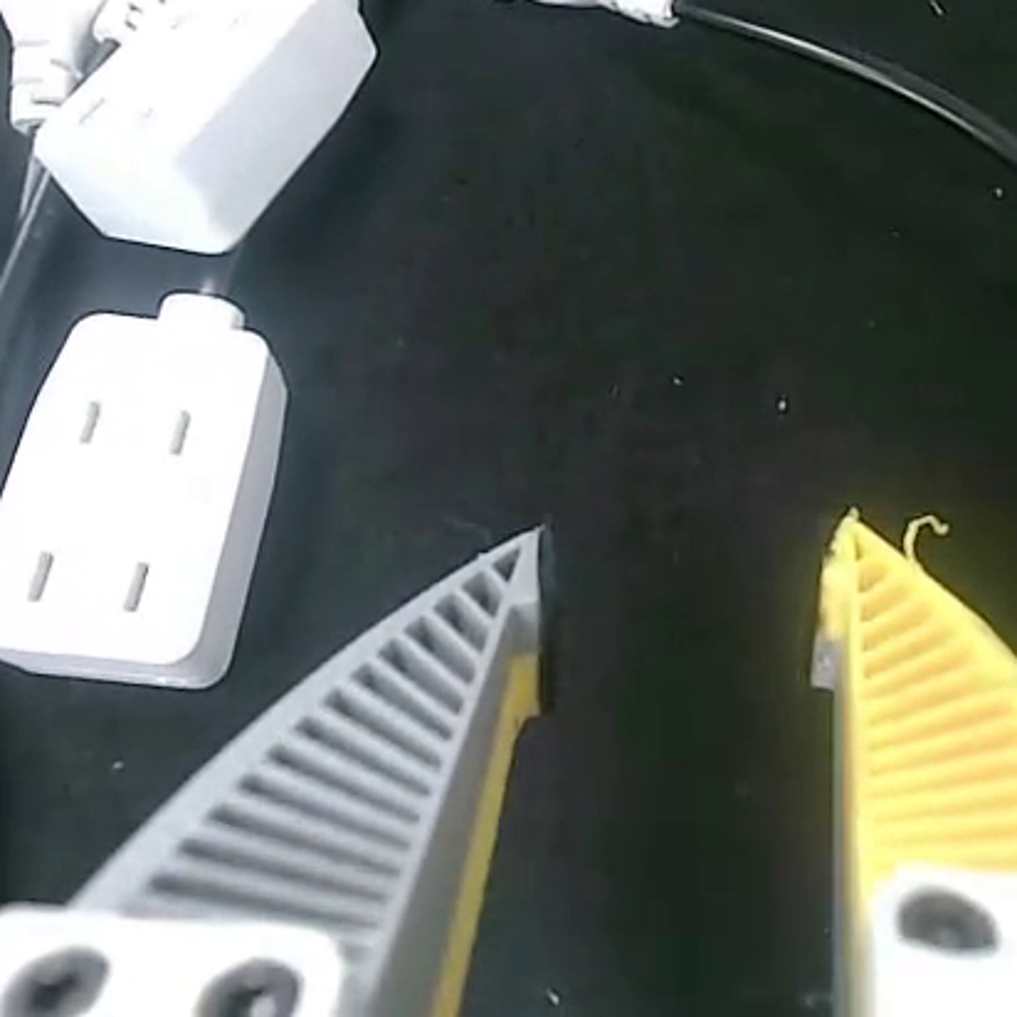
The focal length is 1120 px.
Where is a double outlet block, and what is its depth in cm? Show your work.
Location: (129, 492)
Endpoints: (86, 676), (183, 293)
Apparent span = √((183 − 86)² + (676 − 293)²) = 395 px
True span ≈ 5.5 cm
Depth = focal length × true span ÷ apparent span = 1120 × 5.5 ÷ 395 = 15.6 cm
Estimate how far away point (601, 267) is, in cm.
19.8
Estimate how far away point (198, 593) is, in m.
0.146
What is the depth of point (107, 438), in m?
0.152
